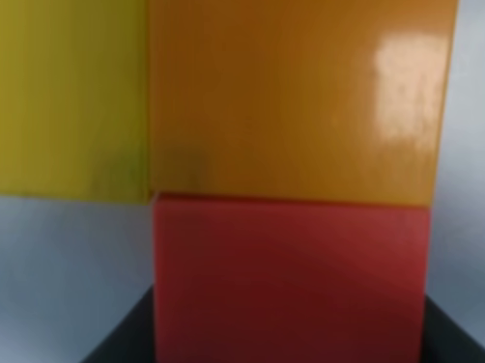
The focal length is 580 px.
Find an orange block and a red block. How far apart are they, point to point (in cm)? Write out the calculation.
Orange block: at (295, 63), depth ≈ 7.3 cm
Red block: at (290, 286), depth ≈ 7.8 cm
Difference across the image ≈ 2.9 cm
Depth difference = 7.8 - 7.3 = 0.5 cm
Straight-line distance = √(difference across the image² + depth difference²) = √(2.9² + 0.5²) = 2.9 cm
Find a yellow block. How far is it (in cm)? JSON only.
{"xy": [48, 54], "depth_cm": 7.7}
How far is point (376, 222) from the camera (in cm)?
7.6
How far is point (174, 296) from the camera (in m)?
0.08
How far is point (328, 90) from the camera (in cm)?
7.4
